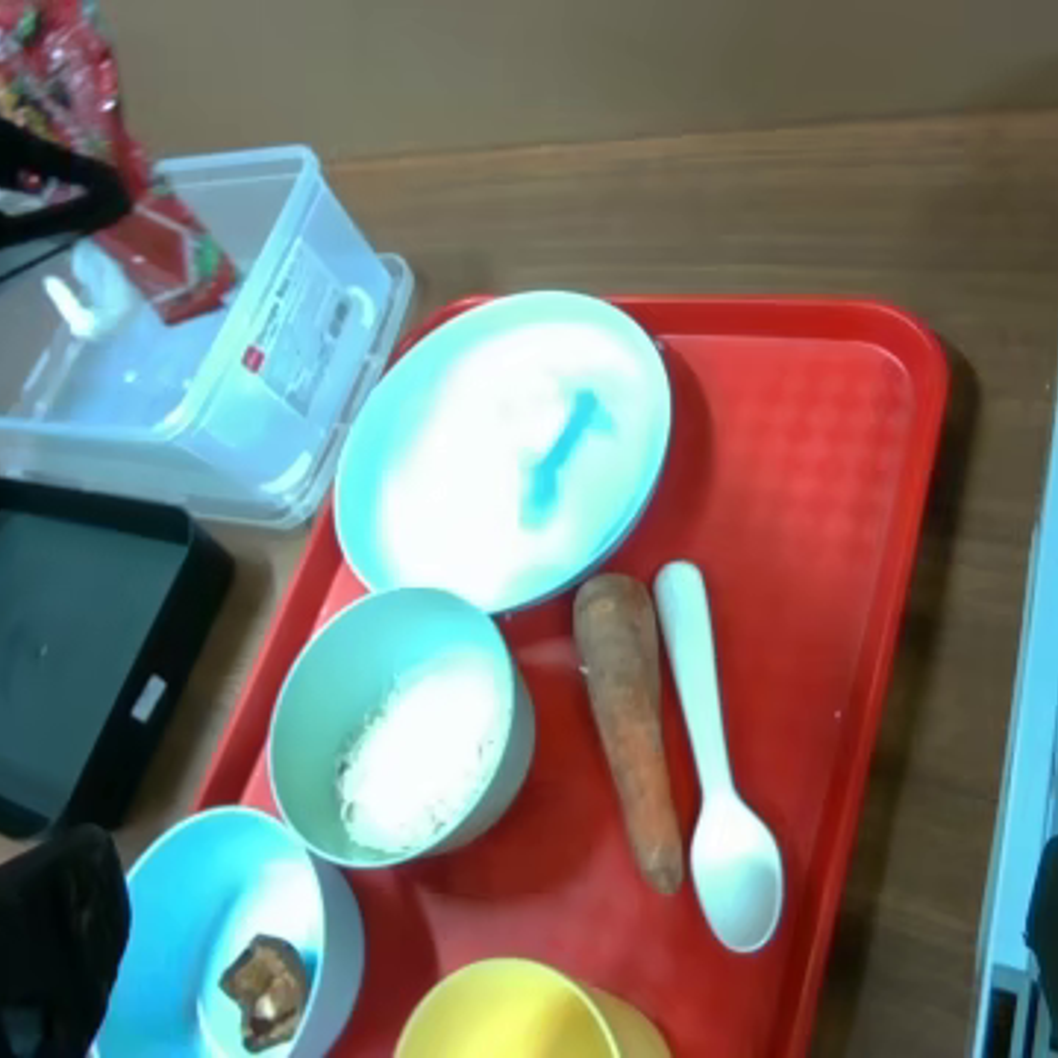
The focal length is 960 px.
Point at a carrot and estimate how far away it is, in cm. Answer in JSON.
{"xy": [618, 630], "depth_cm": 38.6}
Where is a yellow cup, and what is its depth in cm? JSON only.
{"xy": [506, 1009], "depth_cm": 30.6}
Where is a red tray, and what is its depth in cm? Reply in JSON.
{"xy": [806, 377], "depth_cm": 44.0}
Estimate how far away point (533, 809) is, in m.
0.400
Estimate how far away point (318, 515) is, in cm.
50.9
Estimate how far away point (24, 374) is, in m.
0.684
